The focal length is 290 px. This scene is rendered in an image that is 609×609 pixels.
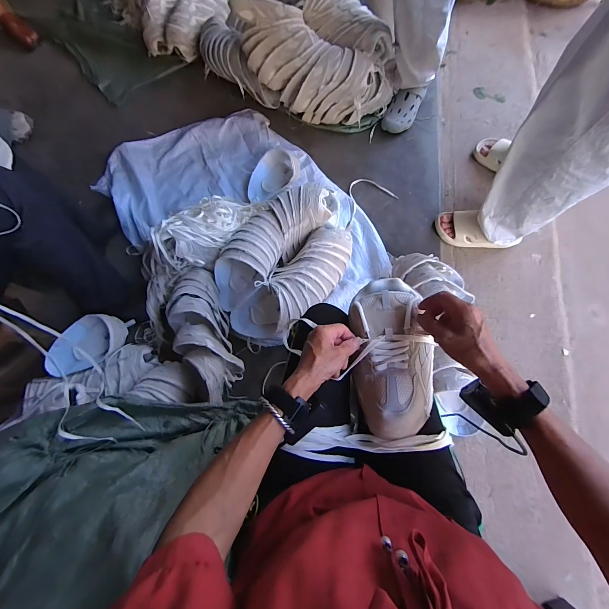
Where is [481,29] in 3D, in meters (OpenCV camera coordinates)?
(0.798, -1.239, 1.325)

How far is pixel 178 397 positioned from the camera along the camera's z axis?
2.922 feet

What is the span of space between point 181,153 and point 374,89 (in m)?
0.84

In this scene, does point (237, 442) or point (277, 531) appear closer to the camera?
point (237, 442)

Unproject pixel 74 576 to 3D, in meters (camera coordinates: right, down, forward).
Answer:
(-0.411, 0.487, 0.526)

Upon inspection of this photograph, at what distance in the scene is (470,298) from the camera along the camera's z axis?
93.6cm

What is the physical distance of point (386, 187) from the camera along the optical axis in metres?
1.13

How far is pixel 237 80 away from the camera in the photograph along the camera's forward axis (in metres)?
1.22

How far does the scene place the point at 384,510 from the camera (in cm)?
34.9

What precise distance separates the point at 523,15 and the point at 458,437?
73.51 inches

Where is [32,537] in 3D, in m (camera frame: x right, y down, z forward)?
(-0.510, 0.438, 0.553)

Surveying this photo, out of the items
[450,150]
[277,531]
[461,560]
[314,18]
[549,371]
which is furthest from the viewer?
[450,150]

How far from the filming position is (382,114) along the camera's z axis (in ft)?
3.89

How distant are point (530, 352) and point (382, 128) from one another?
991 mm

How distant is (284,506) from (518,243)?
1.11 metres

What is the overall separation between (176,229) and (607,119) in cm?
100.2

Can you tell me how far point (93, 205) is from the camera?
130.1cm

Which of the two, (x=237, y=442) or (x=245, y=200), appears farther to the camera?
(x=245, y=200)

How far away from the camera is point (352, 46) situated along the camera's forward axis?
39.91 inches

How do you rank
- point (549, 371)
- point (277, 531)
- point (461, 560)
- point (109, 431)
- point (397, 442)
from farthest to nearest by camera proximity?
point (549, 371) → point (109, 431) → point (397, 442) → point (277, 531) → point (461, 560)

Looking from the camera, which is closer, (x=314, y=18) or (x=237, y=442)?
(x=237, y=442)

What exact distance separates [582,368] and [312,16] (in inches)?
58.40

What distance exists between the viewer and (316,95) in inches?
42.10
